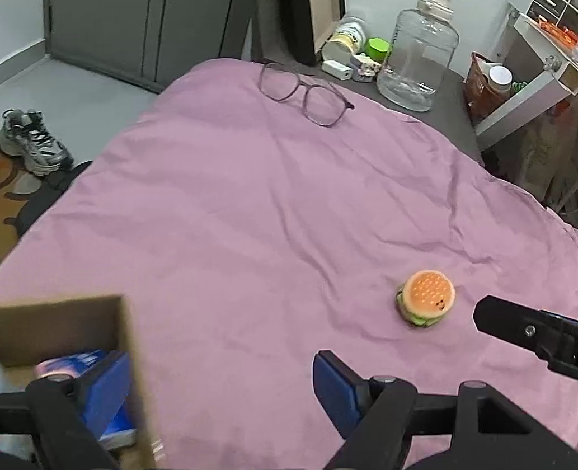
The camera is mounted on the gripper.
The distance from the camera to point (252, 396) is 11.8 inches.
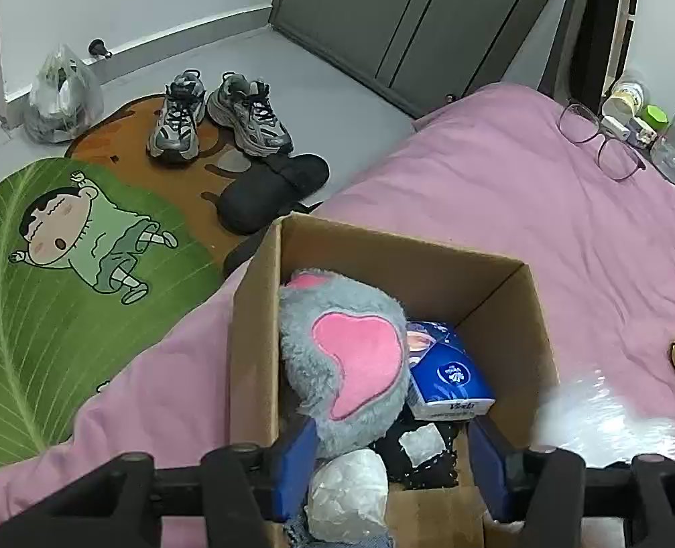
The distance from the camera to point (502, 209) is 18.5 inches.
